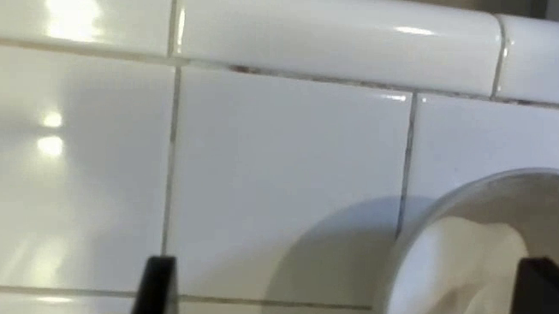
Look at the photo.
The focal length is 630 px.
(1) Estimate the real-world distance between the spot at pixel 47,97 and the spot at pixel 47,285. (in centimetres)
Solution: approximately 8.1 cm
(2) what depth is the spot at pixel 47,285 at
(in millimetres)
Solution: approximately 263 mm
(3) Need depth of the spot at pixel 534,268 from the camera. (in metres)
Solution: approximately 0.155 m
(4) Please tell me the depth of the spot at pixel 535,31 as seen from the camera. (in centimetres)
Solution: approximately 31.6 cm
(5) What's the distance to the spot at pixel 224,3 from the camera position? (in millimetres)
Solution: approximately 276 mm
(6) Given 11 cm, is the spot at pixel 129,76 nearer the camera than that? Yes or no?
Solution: no
